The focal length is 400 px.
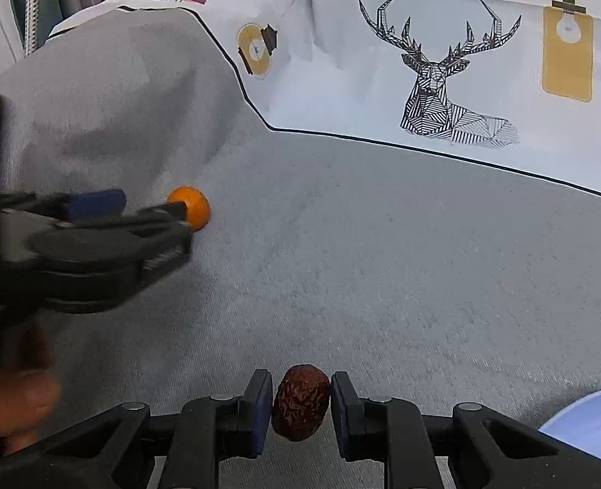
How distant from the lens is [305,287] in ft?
0.911

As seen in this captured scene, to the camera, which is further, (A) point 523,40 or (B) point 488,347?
(A) point 523,40

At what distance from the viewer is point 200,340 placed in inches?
10.08

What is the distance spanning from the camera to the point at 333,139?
0.409 meters

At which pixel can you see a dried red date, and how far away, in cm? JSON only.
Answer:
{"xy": [299, 401], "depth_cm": 12.4}

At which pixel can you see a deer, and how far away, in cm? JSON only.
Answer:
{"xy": [442, 83], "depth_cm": 41.6}

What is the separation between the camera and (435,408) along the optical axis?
0.667 feet

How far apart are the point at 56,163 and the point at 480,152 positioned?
367mm

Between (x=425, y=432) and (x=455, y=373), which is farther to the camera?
(x=455, y=373)

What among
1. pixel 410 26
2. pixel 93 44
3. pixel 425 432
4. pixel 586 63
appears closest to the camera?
pixel 425 432

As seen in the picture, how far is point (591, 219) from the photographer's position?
11.29 inches

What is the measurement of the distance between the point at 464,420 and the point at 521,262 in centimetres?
22.8

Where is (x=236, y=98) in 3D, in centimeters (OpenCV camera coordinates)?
(-6.5, -15.2, 40.0)

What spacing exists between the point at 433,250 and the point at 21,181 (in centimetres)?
29.3

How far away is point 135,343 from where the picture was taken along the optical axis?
26.1 centimetres

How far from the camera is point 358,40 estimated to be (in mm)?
461

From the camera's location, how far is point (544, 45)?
35.8cm

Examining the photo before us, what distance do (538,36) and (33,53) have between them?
0.502 m

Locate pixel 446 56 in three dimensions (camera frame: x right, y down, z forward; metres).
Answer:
(0.166, -0.221, 0.415)
